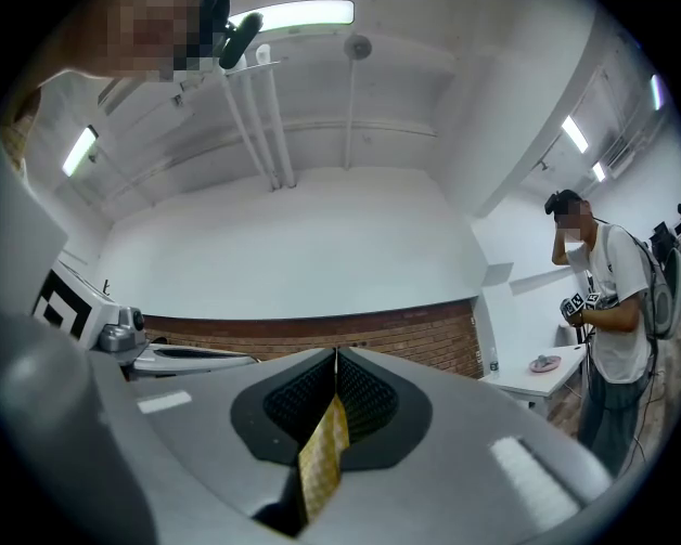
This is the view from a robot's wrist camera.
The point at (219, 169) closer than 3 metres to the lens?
Yes

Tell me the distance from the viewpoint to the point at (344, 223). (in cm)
About 141.6 centimetres

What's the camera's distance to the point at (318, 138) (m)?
About 1.387 metres

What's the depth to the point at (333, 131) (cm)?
About 133.7 centimetres

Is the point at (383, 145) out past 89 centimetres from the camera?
Yes

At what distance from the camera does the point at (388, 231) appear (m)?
About 1.398 metres

